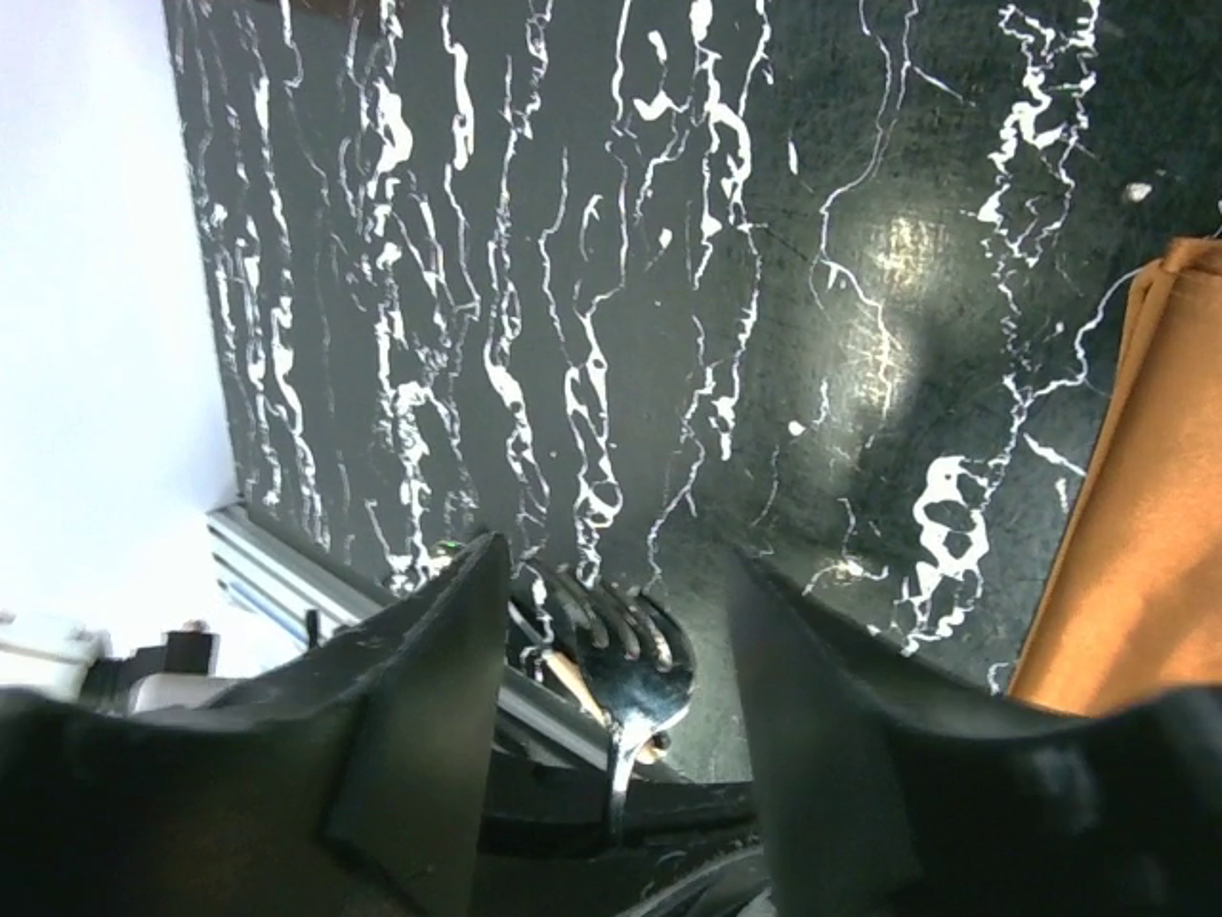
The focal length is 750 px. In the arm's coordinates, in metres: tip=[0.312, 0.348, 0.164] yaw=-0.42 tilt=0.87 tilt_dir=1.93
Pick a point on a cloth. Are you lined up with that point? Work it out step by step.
Cloth: at (1127, 629)
Spot straight below the gripper: (890, 421)
Offset right in the image ≈ 0.080 m
Offset up in the image ≈ -0.043 m
Image right, in the arm's axes = (cos(yaw), sin(yaw)) = (cos(-0.42), sin(-0.42)) = (0.913, -0.408)
Image up, in the arm's axes = (-sin(yaw), cos(yaw)) = (0.408, 0.913)
Move = offset right × image right + offset up × image up = 0.080 × (0.913, -0.408) + (-0.043) × (0.408, 0.913) = (0.055, -0.072) m
New position = tip + move = (0.312, 0.348) + (0.055, -0.072) = (0.367, 0.276) m
Distance to move = √(0.055² + (-0.072)²) = 0.091 m
Lined up (within 0.02 m)? 0.091 ≥ 0.02, so no
